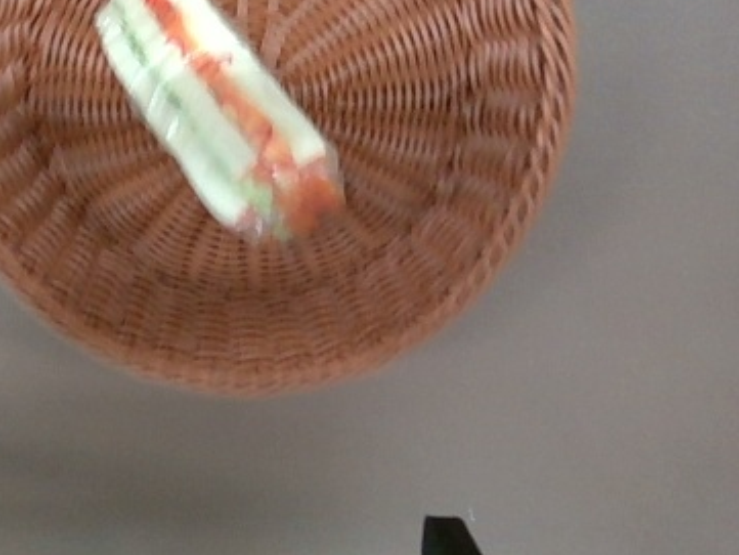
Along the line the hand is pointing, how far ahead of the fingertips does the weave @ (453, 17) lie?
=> 9.6 inches forward.
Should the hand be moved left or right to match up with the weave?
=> Easy: right.
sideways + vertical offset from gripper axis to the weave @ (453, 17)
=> Go 4.3 inches right and 5.4 inches up.
